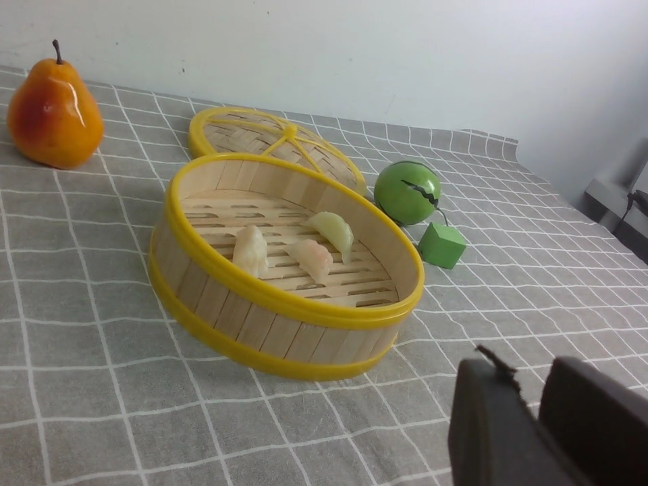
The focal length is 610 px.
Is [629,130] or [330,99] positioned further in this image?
[629,130]

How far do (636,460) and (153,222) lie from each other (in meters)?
0.495

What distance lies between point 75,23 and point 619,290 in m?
0.804

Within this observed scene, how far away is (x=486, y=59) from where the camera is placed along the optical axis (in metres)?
1.006

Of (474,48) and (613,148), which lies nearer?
(474,48)

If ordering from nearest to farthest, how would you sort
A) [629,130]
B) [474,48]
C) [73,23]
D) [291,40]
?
[73,23] < [291,40] < [474,48] < [629,130]

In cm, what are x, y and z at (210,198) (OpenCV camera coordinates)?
(-10.4, -4.1, 55.3)

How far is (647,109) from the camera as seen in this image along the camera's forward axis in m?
1.278

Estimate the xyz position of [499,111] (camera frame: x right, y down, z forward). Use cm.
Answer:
(30.7, -23.0, 109.7)

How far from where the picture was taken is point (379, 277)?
541 mm

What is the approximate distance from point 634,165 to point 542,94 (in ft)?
1.422

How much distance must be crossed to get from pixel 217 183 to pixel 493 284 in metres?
0.364

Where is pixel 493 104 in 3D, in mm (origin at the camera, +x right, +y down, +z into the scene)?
(290, -238, 1079)

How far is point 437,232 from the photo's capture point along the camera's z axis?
676mm

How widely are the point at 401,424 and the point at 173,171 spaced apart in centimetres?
34.8

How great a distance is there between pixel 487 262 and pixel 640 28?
0.624 metres

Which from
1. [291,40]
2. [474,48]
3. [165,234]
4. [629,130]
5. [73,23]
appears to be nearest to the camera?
[165,234]

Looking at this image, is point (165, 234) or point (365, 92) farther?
point (365, 92)

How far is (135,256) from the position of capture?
48.6cm

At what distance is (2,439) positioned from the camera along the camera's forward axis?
0.313 meters

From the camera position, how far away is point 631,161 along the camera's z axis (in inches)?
54.74

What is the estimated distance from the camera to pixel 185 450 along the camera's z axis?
36.4cm

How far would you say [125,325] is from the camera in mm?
419
